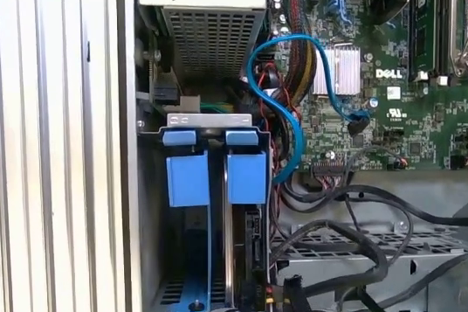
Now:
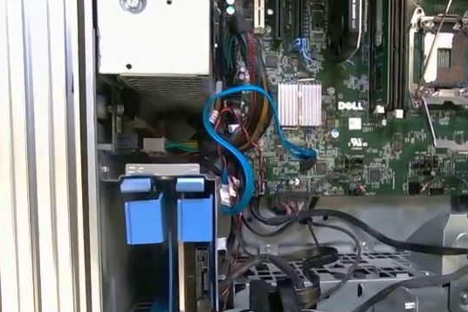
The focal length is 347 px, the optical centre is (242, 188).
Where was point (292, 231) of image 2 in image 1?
[325, 210]
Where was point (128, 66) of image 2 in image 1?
out of view
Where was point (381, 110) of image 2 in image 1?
[425, 77]
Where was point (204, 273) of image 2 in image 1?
[255, 242]
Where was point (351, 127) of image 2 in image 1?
[390, 96]
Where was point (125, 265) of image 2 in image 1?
[156, 239]
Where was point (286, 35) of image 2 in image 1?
out of view
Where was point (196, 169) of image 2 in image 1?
[247, 120]
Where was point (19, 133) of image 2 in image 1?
[31, 103]
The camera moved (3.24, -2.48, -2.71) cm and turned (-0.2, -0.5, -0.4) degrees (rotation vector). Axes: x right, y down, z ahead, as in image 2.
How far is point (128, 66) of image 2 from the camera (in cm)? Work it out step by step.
Same point in image 1: out of view, so can't triangulate
Estimated depth ≈ 19.2 cm
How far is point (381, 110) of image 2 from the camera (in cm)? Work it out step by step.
Same point in image 1: (425, 77)
Lens distortion: small
Corrected for the turn = (425, 77) rotated by (0.2, 0.5, 0.4) degrees = (430, 76)
Shift in x = 430 − 381 = 49 px
Pixels from centre = 430 − 242 = 188 px
Depth = (focal length × move right − pixels from centre × move ahead) / shift = (347 × 3.24 − 188 × (-2.71)) / 49 = (1124.28 − (-509.48)) / 49 = 1633.76 / 49 = 33.3 cm
